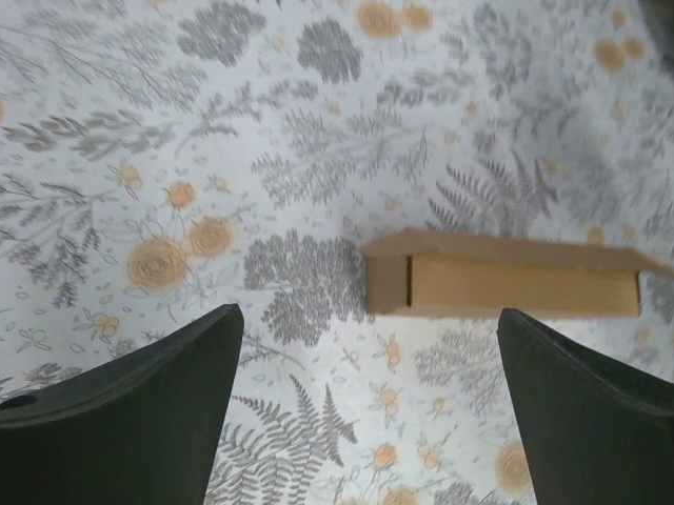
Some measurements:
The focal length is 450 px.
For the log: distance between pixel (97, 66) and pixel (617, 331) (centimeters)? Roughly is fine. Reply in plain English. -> Roughly 50 centimetres in a straight line.
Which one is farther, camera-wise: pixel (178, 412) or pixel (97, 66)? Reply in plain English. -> Pixel (97, 66), I'd say.
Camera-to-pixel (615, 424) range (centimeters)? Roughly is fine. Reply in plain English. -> Estimated at 7 centimetres.
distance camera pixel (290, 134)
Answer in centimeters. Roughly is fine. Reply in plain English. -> Close to 38 centimetres.
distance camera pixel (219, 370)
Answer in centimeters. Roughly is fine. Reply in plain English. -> Depth: 13 centimetres.
